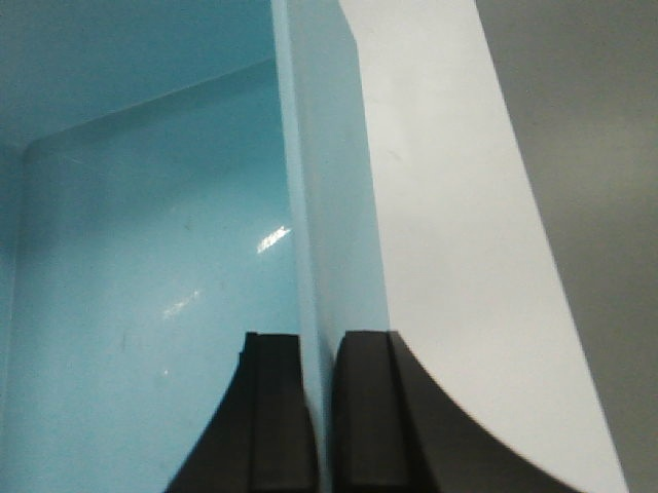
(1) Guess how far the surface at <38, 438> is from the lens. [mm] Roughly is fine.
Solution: 247 millimeters
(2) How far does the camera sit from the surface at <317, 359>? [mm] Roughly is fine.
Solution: 102 millimeters
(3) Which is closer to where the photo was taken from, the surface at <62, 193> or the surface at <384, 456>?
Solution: the surface at <384, 456>
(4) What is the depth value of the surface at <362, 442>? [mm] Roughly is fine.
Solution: 85 millimeters
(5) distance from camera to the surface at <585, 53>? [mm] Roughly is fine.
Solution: 1225 millimeters
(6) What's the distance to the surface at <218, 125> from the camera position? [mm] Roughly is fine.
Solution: 258 millimeters
